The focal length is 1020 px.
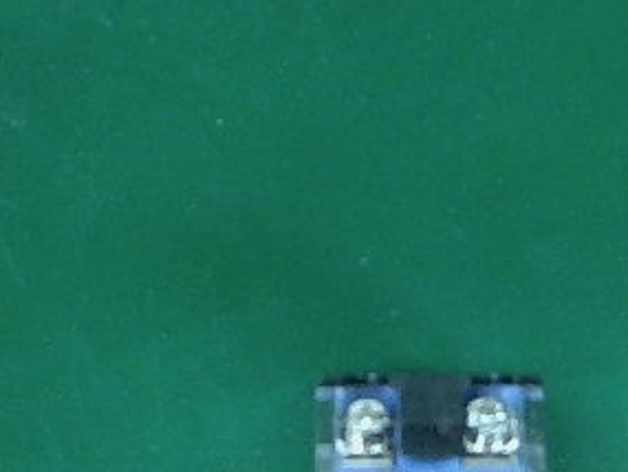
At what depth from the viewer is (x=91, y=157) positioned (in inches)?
6.21

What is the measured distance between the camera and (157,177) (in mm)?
158

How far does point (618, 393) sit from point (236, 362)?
6.0 cm

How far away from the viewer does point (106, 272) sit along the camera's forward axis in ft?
0.52

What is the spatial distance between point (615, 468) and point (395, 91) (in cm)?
6.9

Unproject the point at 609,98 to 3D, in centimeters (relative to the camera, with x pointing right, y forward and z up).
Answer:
(4.6, 15.7, 2.1)

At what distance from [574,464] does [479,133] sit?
0.179ft

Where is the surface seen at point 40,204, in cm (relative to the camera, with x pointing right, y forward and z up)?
(-4.2, 15.8, 0.5)

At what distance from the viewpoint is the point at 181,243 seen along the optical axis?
0.521 ft

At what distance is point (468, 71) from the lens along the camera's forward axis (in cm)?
15.7

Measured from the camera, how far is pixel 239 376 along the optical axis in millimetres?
160

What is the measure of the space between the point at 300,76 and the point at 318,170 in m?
0.01

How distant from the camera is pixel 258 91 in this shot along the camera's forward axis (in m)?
0.16

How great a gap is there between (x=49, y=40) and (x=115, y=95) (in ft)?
0.04

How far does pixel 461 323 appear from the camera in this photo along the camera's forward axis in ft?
0.52

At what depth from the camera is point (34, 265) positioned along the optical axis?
0.16 metres

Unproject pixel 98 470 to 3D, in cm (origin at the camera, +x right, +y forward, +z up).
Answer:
(-3.4, 16.1, -3.7)
